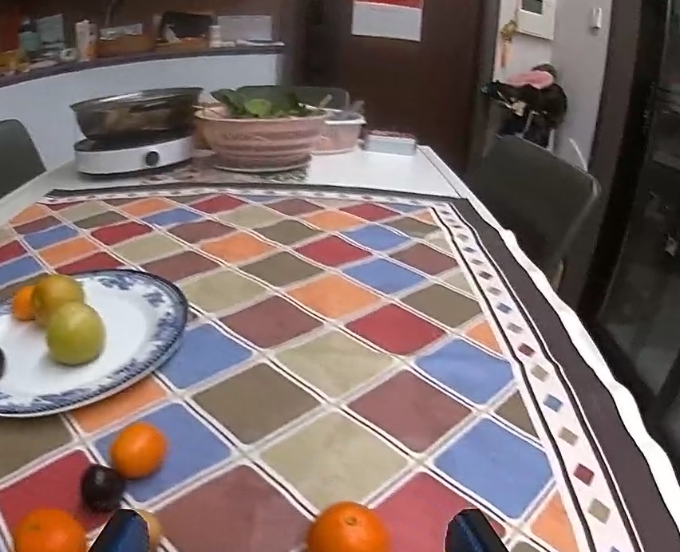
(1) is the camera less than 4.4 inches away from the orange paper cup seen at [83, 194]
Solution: The camera can't see the orange paper cup from here.
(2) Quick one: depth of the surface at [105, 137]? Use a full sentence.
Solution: The camera depth at the surface at [105, 137] is 33.1 inches.
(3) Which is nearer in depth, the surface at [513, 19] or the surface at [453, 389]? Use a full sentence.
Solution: Checking the surface at [513, 19] against the surface at [453, 389], the one with less depth is the surface at [453, 389].
